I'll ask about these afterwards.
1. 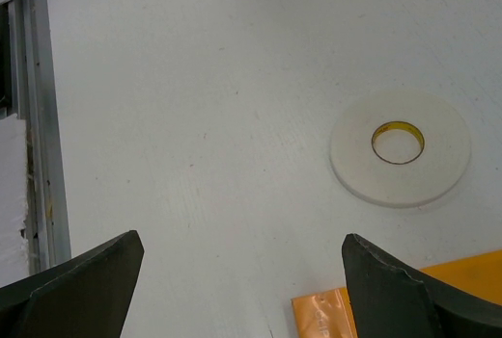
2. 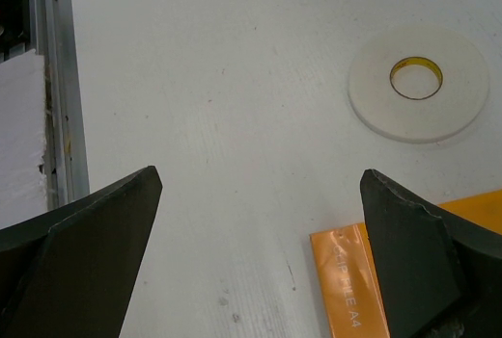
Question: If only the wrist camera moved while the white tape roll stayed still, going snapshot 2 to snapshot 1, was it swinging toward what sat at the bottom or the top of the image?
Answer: the top

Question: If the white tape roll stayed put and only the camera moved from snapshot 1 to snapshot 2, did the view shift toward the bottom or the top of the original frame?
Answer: the bottom

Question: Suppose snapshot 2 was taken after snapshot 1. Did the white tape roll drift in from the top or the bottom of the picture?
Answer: the bottom

